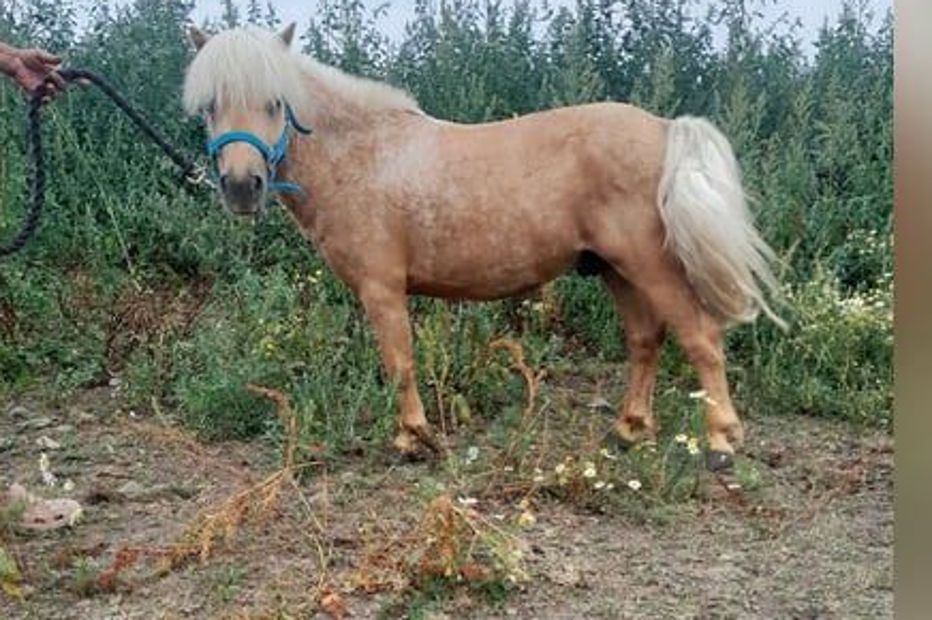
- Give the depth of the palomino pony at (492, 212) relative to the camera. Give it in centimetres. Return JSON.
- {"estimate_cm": 239.8}
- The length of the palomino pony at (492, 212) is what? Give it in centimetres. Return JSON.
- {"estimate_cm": 137.0}
